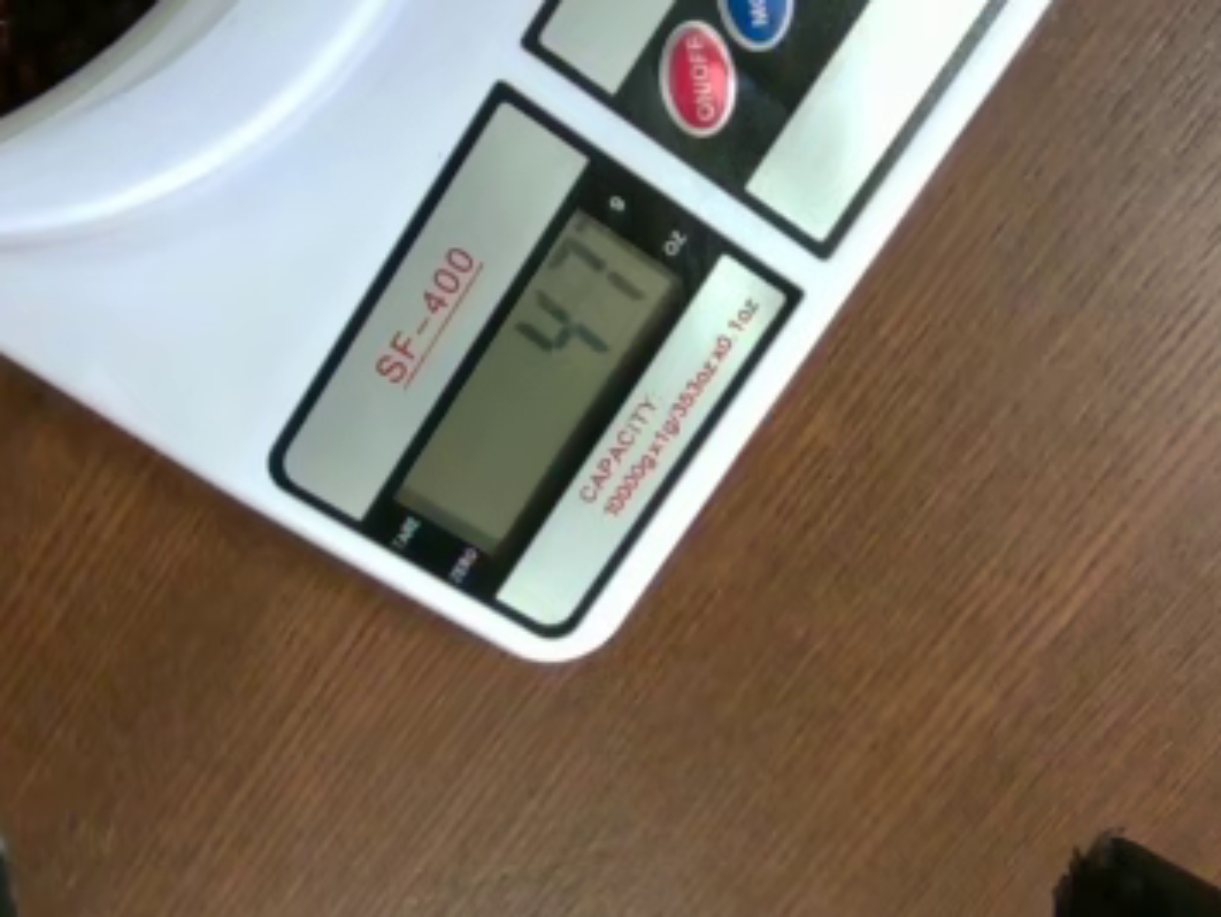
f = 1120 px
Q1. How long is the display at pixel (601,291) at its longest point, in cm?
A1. 5.1 cm

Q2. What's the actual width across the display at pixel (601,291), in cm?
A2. 1.9 cm

